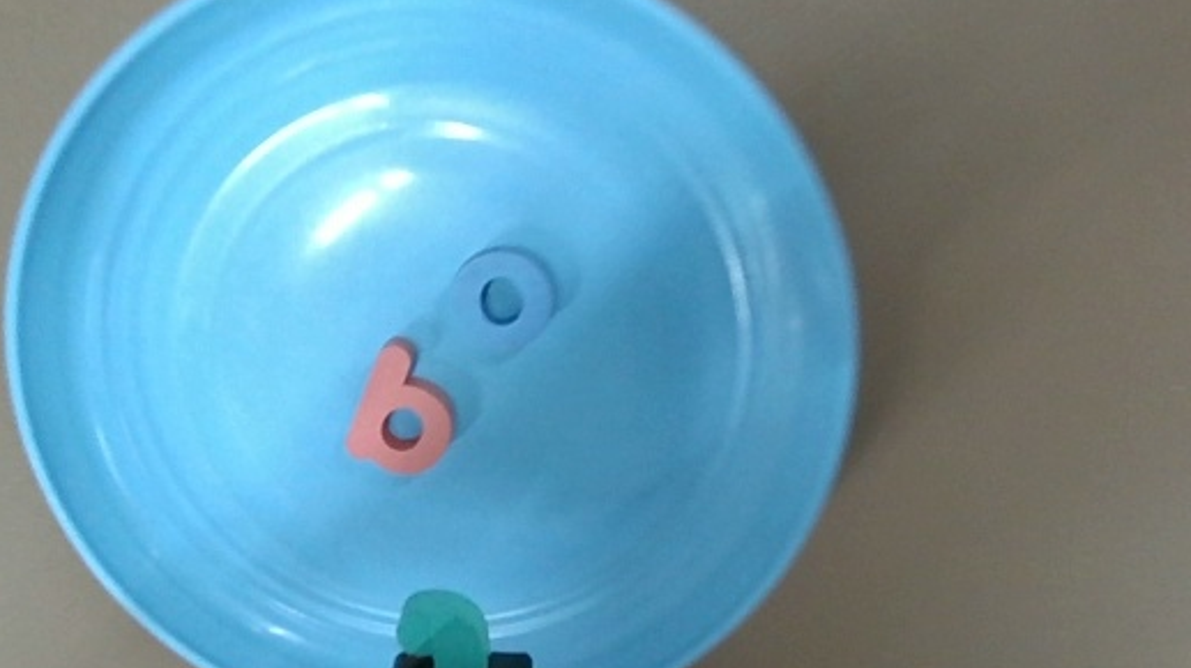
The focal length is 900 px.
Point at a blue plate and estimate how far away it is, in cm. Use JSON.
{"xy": [429, 275], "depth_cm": 22.1}
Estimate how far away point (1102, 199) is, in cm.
21.9
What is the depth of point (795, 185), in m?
0.199
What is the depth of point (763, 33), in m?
0.208
